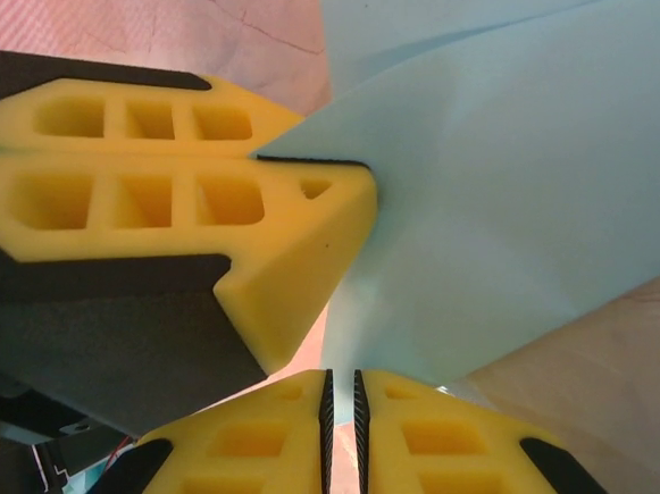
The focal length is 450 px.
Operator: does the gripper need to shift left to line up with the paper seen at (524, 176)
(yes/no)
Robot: no
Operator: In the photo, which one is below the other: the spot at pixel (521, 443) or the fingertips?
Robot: the spot at pixel (521, 443)
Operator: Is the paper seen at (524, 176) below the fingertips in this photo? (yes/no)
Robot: no
